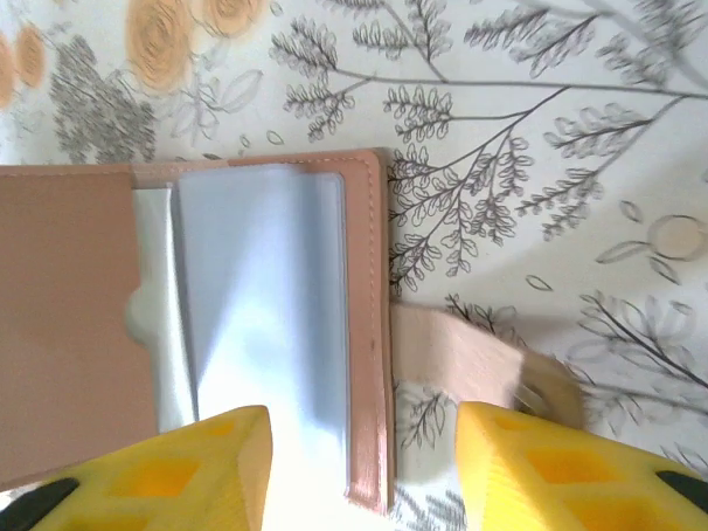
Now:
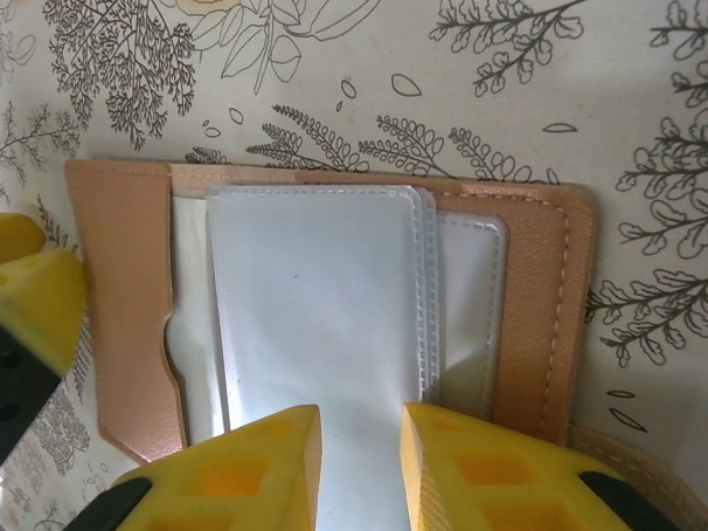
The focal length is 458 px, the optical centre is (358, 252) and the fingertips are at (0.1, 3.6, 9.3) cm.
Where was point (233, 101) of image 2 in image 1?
[179, 152]
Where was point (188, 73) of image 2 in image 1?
[151, 135]
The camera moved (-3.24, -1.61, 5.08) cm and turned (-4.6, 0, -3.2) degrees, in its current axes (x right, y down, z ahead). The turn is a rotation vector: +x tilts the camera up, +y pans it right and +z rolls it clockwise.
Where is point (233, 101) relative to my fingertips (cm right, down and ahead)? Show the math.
Match in image 1: (179, 152)
Lens distortion: small
Without the rotation = (179, 152) rotated by (4.6, 0, 3.2) degrees = (182, 103)
Parallax in x = 182 − 233 = -51 px
Pixels from centre = 182 − 358 = -176 px
Depth = (focal length × move right − pixels from centre × move ahead) / parallax = (458 × (-3.24) − (-176) × 5.08) / (-51) = (-1483.92 − (-894.08)) / (-51) = -589.84 / (-51) = 11.6 cm
Right of the camera = (x − centre x) × depth / focal length = (233 − 358) × 11.6 / 458 = -3.2 cm
Down from the camera = (y − centre y) × depth / focal length = (101 − 252) × 11.6 / 458 = -3.8 cm
From the fingertips = (right, down, depth) − fingertips = (-3.2, -3.8, 11.6) − (0.1, 3.6, 9.3) = (-3.3, -7.4, 2.3) cm
Between the fingers? no
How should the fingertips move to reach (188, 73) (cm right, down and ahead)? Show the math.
Match in image 1: (151, 135)
Lens distortion: small
Without the rotation = (151, 135) rotated by (4.6, 0, 3.2) degrees = (154, 83)
Parallax in x = 154 − 188 = -34 px
Pixels from centre = 154 − 358 = -204 px
Depth = (focal length × move right − pixels from centre × move ahead) / parallax = (458 × (-3.24) − (-204) × 5.08) / (-34) = (-1483.92 − (-1036.32)) / (-34) = -447.6 / (-34) = 13.2 cm
Right of the camera = (x − centre x) × depth / focal length = (188 − 358) × 13.2 / 458 = -4.9 cm
Down from the camera = (y − centre y) × depth / focal length = (73 − 252) × 13.2 / 458 = -5.2 cm
From the fingertips = (right, down, depth) − fingertips = (-4.9, -5.2, 13.2) − (0.1, 3.6, 9.3) = (-5.0, -8.8, 3.9) cm
Between the fingers? no
